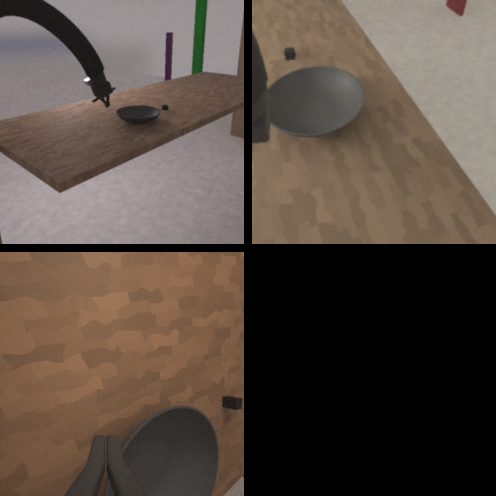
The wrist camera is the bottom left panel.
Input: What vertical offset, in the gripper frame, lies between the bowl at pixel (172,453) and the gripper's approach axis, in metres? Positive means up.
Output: -0.098
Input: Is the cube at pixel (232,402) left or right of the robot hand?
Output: right
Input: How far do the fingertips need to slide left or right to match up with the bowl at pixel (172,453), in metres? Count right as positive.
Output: +0.106
